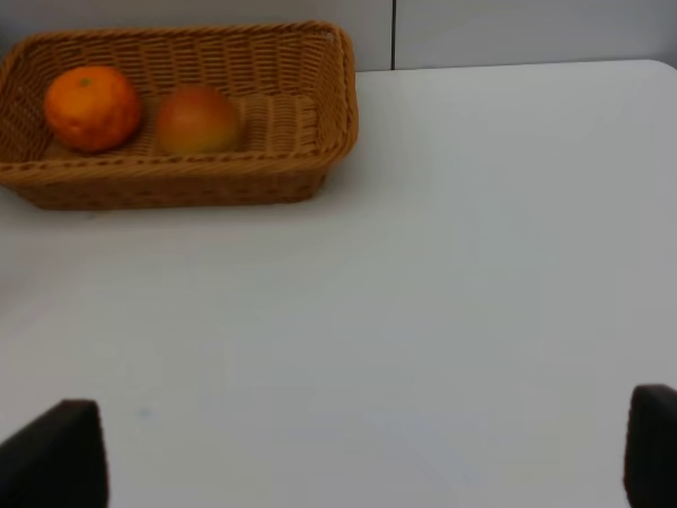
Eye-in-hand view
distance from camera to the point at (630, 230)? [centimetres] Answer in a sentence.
It's roughly 49.2 cm from the lens.
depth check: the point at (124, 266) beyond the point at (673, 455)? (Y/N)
Y
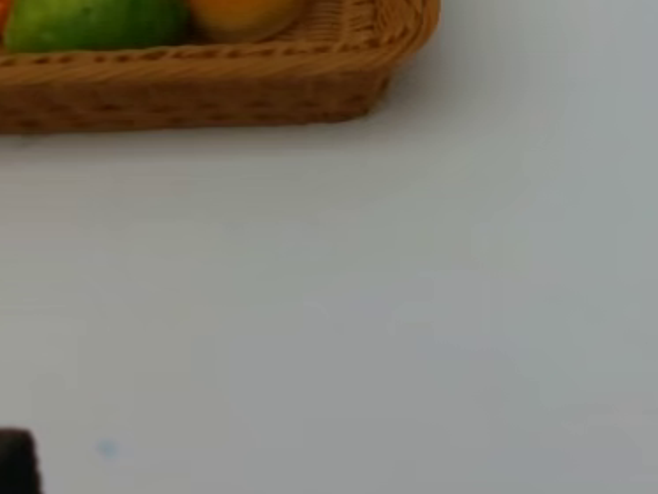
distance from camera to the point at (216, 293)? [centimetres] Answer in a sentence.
It's roughly 46.2 cm from the lens.
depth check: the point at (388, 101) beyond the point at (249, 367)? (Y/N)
Y
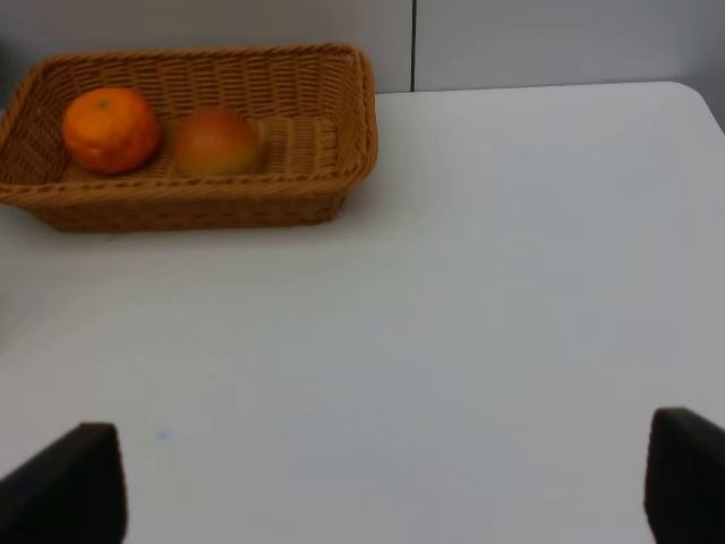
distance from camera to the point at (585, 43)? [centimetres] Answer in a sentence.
It's roughly 60.7 cm from the lens.
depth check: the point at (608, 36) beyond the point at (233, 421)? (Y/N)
Y
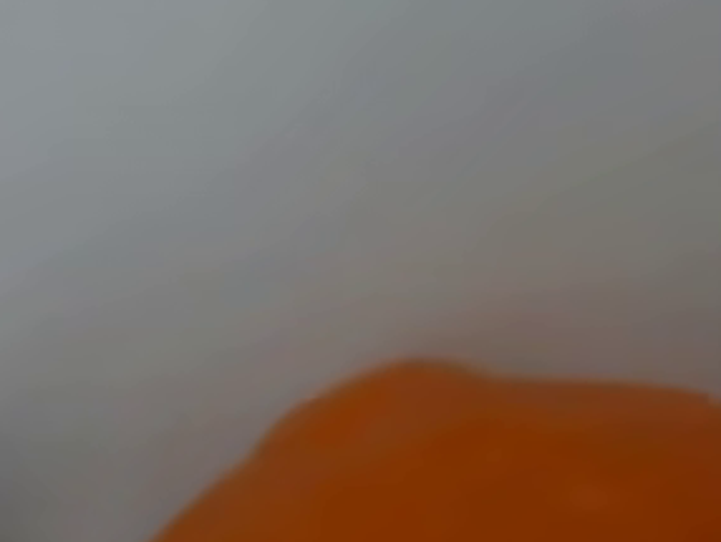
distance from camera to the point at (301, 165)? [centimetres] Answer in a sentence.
It's roughly 13.4 cm from the lens.
